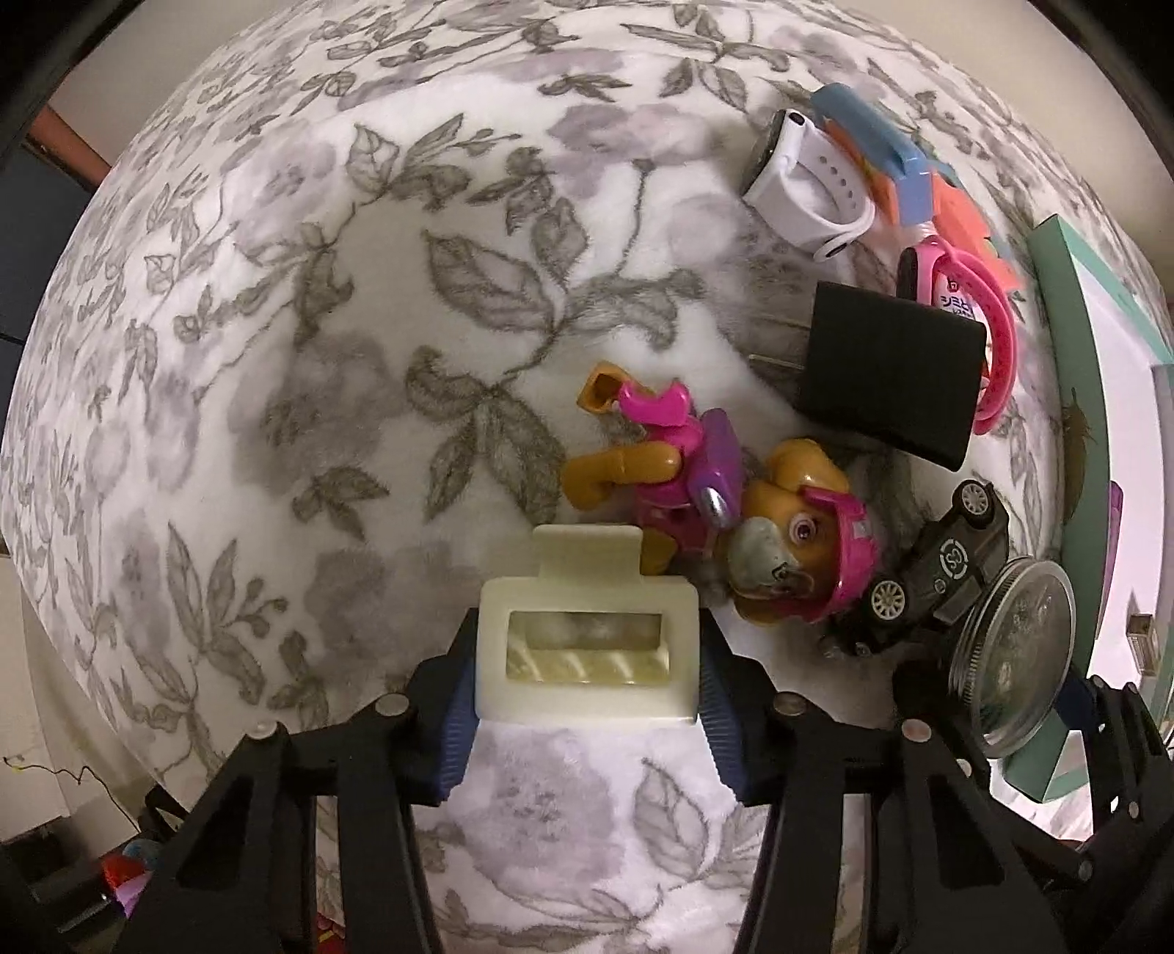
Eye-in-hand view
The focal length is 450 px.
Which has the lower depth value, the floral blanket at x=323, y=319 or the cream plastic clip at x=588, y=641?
The cream plastic clip, I think.
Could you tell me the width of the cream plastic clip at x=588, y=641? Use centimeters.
I'd estimate 5.0 cm.
